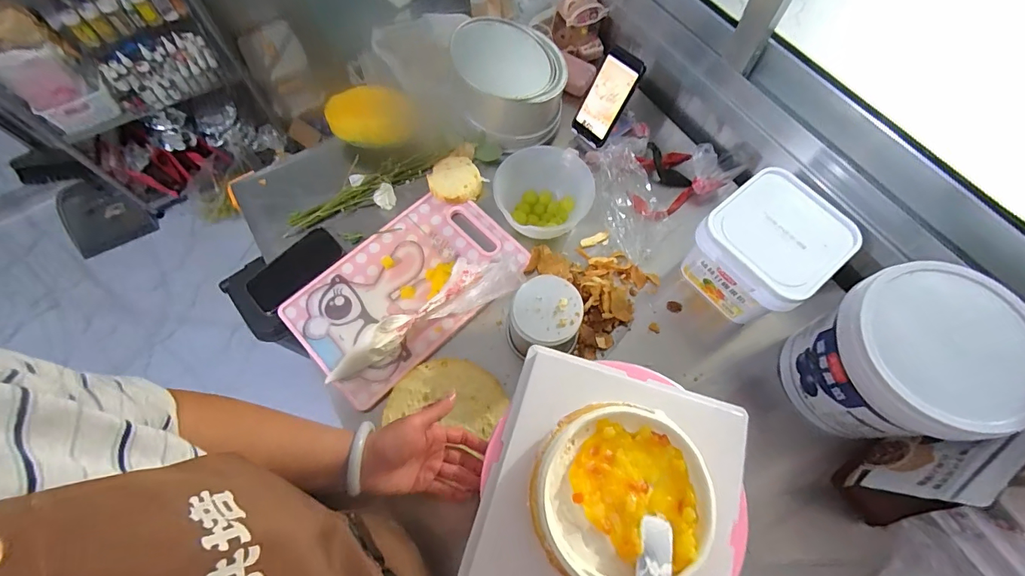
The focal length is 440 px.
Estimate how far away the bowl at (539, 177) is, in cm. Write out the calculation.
Opposite edges: (492, 192), (595, 192)
True size parallel to the image plane: about 17.0 cm
Size in the image = 595 - 492 = 103 px
Distance = focal length * true size / size in the image = 440 * 17.0 / 103 = 72.6 cm
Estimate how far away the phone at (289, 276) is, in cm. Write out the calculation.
Opposite edges: (255, 302), (333, 237)
True size parallel to the image plane: about 16.8 cm
Size in the image = sqrt((333 - 255)^2 + (302 - 237)^2) = 102 px
Distance = focal length * true size / size in the image = 440 * 16.8 / 102 = 72.5 cm
